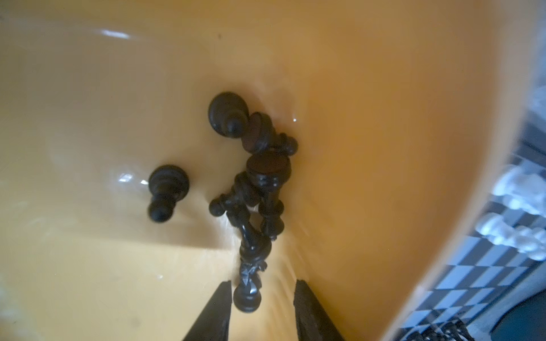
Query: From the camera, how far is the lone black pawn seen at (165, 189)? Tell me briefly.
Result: Approximately 3.4 inches.
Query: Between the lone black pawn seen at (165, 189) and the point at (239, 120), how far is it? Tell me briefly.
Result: Looks like 1.8 inches.
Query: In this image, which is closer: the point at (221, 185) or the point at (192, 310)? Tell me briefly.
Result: The point at (221, 185), it seems.
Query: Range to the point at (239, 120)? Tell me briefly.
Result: Approximately 3.1 inches.
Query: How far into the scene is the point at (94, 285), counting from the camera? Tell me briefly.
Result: Roughly 4.2 inches.
